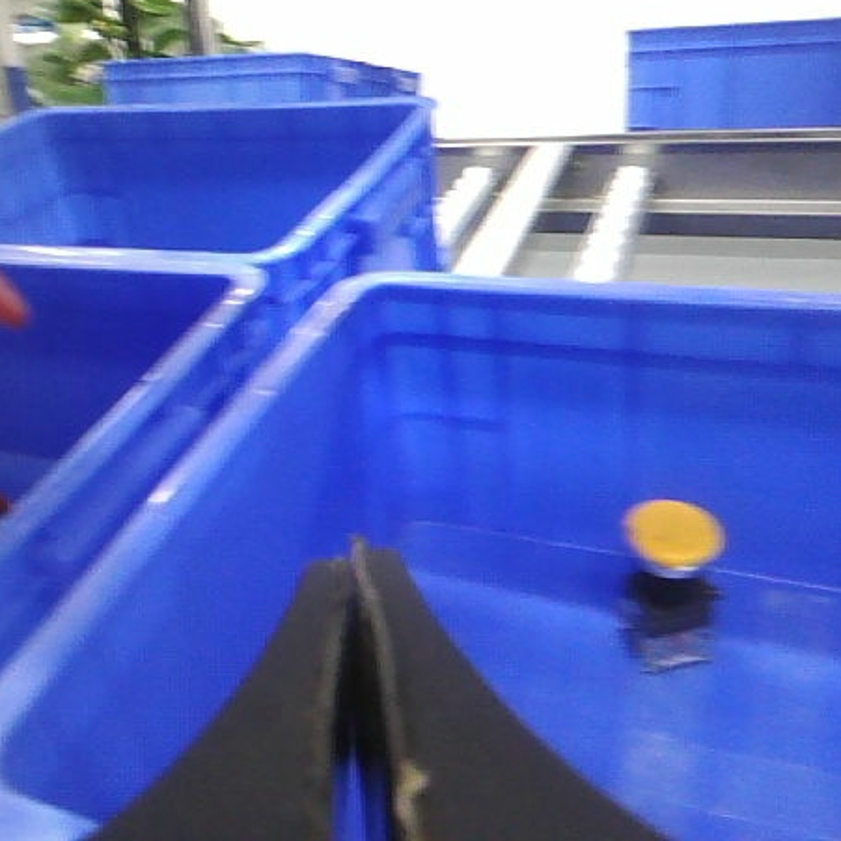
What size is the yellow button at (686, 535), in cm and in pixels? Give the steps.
Real size ≈ 3.8 cm
Edges: (629, 535), (724, 535)
Size in pixels = 724 − 629 = 95 px
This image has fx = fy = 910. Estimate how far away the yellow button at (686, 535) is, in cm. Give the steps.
Distance = focal length × real size ÷ size in pixels = 910 × 3.8 ÷ 95 = 36.4 cm
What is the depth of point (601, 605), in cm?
45.5
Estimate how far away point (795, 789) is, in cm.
36.6
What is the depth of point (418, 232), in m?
0.708
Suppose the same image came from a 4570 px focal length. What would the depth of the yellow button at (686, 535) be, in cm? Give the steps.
Distance = focal length × real size ÷ size in pixels = 4570 × 3.8 ÷ 95 = 182.8 cm
